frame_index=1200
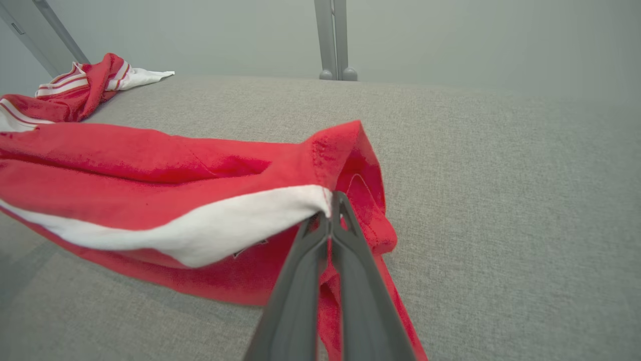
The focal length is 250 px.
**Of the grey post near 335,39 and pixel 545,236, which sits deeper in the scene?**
grey post near 335,39

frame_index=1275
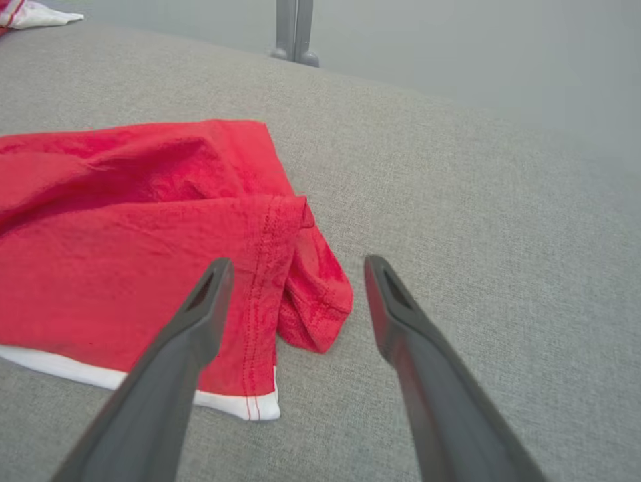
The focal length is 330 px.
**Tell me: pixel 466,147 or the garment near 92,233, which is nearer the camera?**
garment near 92,233

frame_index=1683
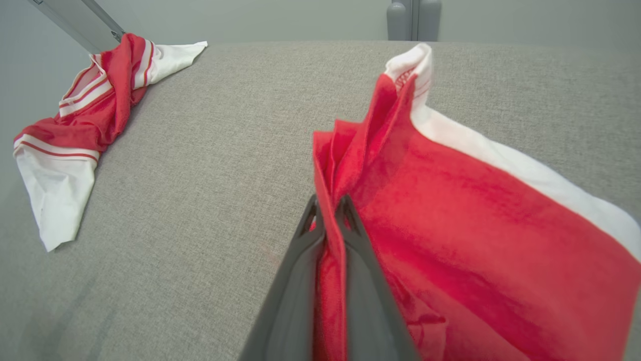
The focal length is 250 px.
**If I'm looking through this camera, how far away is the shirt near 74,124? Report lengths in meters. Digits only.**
0.285

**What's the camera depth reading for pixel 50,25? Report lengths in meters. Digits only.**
0.720

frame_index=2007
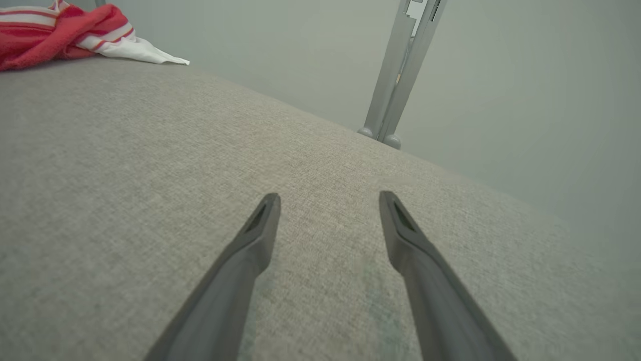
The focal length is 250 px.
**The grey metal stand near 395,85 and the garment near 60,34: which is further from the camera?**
grey metal stand

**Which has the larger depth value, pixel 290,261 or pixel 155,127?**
pixel 155,127

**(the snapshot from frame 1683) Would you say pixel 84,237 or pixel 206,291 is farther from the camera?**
pixel 84,237

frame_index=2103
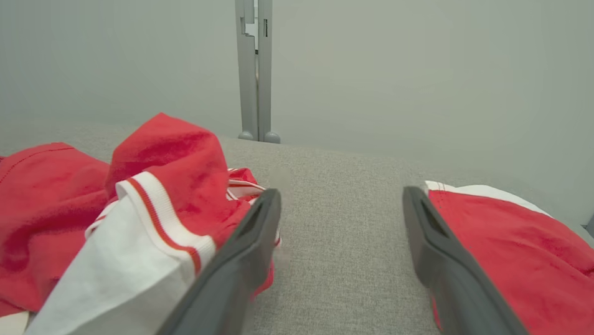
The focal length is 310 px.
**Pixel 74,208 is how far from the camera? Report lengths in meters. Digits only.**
0.227

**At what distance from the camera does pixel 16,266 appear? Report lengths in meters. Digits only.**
0.223

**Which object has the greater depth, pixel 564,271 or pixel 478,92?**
pixel 478,92

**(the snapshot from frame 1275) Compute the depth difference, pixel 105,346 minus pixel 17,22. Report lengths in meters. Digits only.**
-0.207

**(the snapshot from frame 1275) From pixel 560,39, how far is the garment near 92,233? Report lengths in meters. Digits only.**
0.764

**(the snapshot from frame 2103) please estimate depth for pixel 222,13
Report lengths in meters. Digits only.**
0.685

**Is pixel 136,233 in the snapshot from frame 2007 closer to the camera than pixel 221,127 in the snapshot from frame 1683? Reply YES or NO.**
YES

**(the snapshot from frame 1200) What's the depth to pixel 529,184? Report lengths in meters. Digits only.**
0.205

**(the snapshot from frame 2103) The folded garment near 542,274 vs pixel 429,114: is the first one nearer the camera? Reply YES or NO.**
YES

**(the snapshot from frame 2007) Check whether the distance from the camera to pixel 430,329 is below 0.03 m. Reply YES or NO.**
NO

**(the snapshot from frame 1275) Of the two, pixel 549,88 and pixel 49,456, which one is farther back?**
pixel 549,88

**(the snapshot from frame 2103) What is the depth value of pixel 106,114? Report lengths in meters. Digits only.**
0.846

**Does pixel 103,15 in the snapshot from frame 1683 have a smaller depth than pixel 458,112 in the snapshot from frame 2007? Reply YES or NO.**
NO

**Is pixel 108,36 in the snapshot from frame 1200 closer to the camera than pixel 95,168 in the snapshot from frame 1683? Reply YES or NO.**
NO

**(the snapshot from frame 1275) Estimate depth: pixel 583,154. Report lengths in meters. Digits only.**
0.382

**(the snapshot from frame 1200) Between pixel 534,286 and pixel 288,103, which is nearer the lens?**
pixel 534,286

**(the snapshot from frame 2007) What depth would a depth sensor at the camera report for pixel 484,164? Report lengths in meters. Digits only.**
0.501

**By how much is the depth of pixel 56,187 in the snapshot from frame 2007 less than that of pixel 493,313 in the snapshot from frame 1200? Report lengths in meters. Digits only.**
0.027

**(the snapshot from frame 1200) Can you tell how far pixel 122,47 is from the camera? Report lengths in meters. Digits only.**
0.846

